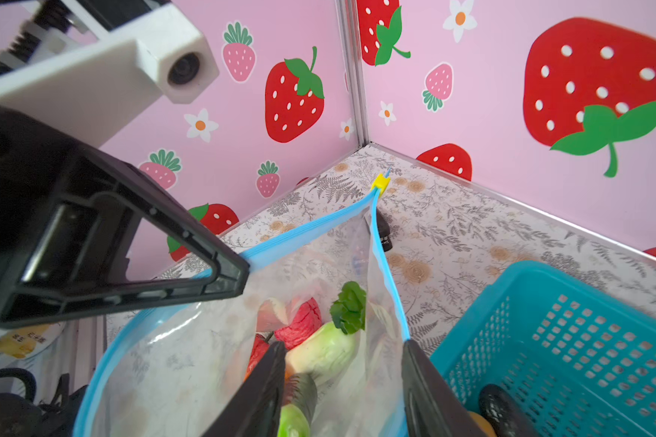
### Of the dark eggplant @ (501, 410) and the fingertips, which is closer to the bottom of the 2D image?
the dark eggplant @ (501, 410)

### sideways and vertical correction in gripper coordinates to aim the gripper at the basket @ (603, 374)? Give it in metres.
0.278 right / 0.177 down

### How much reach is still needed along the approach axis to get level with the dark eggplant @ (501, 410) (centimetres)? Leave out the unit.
8.0

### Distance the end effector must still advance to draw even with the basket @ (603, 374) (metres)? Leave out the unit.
0.102

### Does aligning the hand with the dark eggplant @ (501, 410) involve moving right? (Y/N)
Y

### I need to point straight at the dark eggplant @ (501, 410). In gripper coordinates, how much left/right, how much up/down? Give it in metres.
0.161 right / 0.196 down

